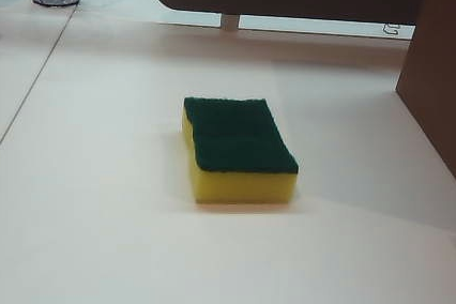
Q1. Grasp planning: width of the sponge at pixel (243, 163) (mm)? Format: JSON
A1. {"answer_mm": 70}

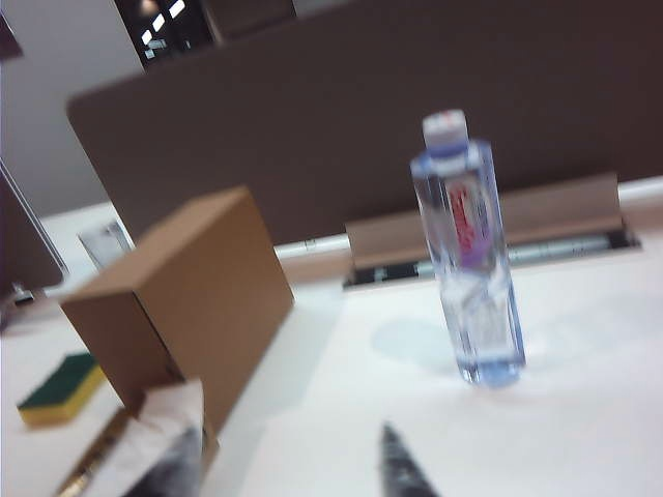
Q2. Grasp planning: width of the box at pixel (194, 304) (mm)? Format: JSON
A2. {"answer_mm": 239}

